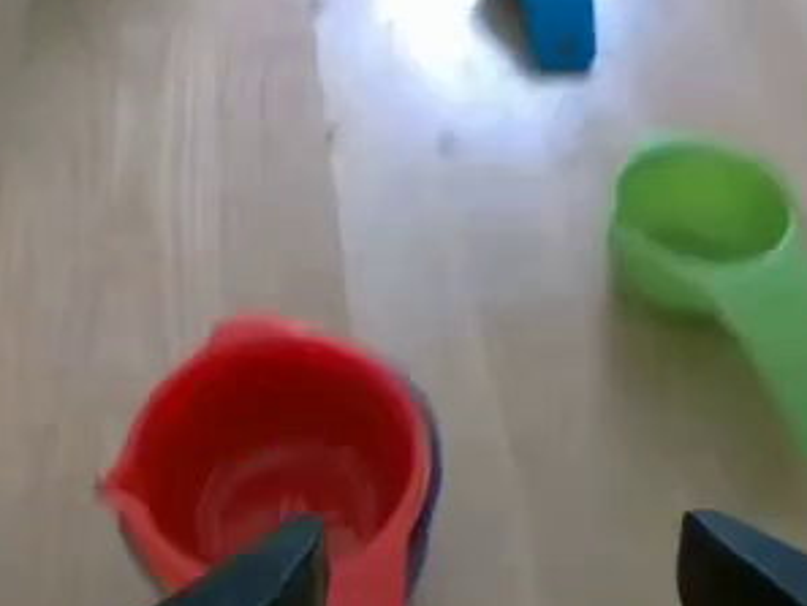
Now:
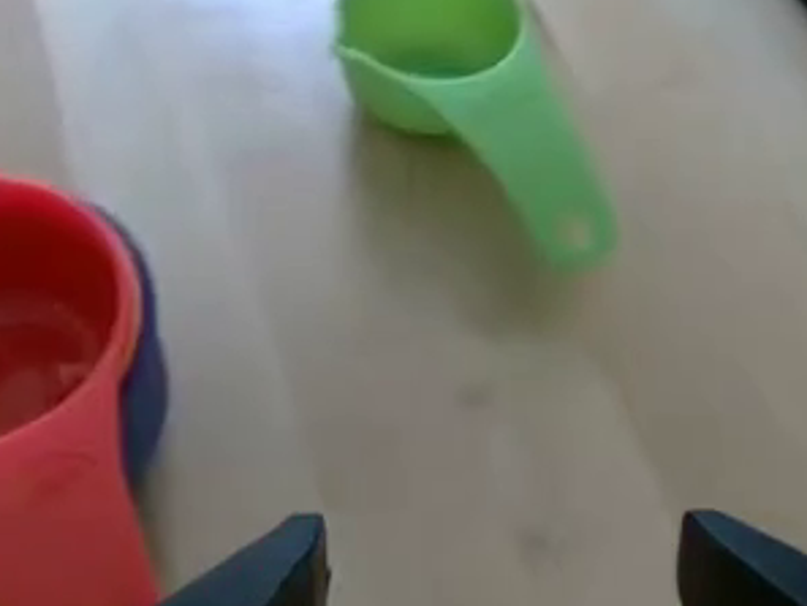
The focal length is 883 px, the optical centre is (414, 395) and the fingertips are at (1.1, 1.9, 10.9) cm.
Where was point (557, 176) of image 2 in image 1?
out of view
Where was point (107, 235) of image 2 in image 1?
[402, 396]
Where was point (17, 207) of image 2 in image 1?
[327, 364]
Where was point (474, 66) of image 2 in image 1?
[737, 251]
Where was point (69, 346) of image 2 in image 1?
[348, 487]
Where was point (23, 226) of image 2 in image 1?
[329, 381]
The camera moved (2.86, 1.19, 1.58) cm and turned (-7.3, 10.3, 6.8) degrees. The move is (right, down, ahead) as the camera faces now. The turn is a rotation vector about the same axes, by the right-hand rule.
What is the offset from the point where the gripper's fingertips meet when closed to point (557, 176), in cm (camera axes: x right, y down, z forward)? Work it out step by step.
In image 1: out of view, so can't triangulate
Depth ≈ 27.3 cm
Right of the camera = (x − centre x) × depth / focal length = (557 − 414) × 27.3 / 883 = 4.4 cm
Down from the camera = (y − centre y) × depth / focal length = (176 − 395) × 27.3 / 883 = -6.8 cm
From the fingertips = (right, down, depth) − fingertips = (4.4, -6.8, 27.3) − (1.1, 1.9, 10.9) = (3.3, -8.7, 16.4) cm
Between the fingers? no
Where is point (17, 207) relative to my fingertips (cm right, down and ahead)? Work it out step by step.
In image 1: (327, 364)
Lens distortion: small
Without the rotation = (327, 364) rotated by (7.3, -10.3, -6.8) degrees = (150, 268)
Shift in x = 150 − 17 = 133 px
Pixels from centre = 150 − 414 = -264 px
Depth = (focal length × move right − pixels from centre × move ahead) / shift = (883 × 2.86 − (-264) × 1.58) / 133 = (2525.38 − (-417.12)) / 133 = 2942.5 / 133 = 22.1 cm
Right of the camera = (x − centre x) × depth / focal length = (17 − 414) × 22.1 / 883 = -9.9 cm
Down from the camera = (y − centre y) × depth / focal length = (207 − 395) × 22.1 / 883 = -4.7 cm
From the fingertips = (right, down, depth) − fingertips = (-9.9, -4.7, 22.1) − (1.1, 1.9, 10.9) = (-11.0, -6.6, 11.2) cm
Between the fingers? no
